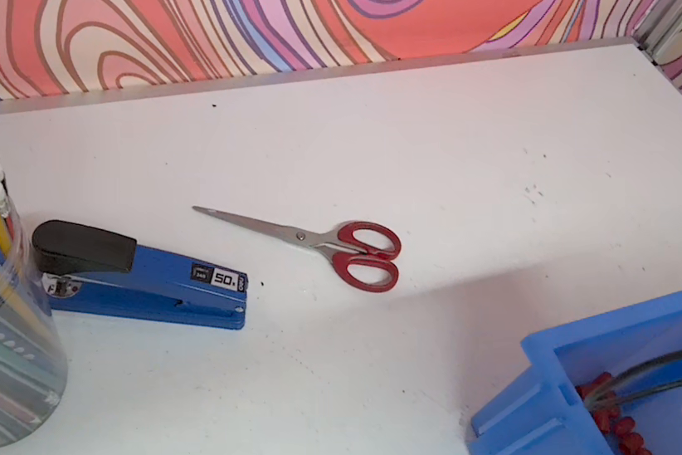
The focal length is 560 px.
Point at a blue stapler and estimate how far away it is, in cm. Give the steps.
Position in the image: (105, 275)
Edge pixels: (133, 318), (142, 246)
Span in the image = √((142 - 133)² + (318 - 246)²) = 73 px
Real span ≈ 5.3 cm
Distance from the camera = focal length × real span / span in the image = 560 × 5.3 / 73 = 40.7 cm
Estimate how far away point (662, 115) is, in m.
0.674
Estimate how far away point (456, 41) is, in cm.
67.3
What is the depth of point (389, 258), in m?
0.474
